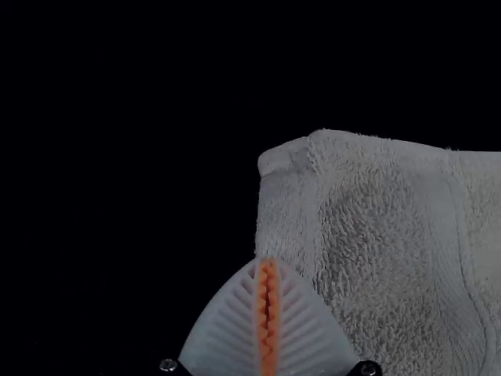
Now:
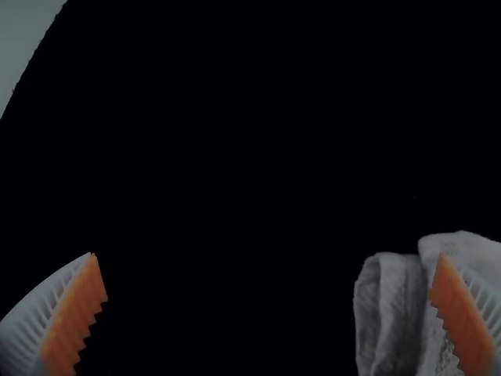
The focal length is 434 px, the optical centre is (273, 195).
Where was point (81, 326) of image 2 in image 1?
on the gripper
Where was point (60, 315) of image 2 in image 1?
on the gripper
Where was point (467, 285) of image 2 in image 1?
on the gripper
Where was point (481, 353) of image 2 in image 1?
on the gripper
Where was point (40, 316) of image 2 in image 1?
on the gripper
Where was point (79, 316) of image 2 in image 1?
on the gripper
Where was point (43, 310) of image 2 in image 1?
on the gripper
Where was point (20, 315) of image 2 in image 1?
on the gripper
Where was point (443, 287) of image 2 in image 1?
on the gripper
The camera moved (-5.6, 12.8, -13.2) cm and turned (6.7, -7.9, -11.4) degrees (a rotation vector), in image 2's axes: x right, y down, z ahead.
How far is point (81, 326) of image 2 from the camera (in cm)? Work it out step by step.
Same point in image 1: it moves with the camera, so can't triangulate
Depth ~ 10.5 cm
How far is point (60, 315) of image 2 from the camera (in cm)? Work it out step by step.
Same point in image 1: it moves with the camera, so can't triangulate
Depth ~ 9.4 cm
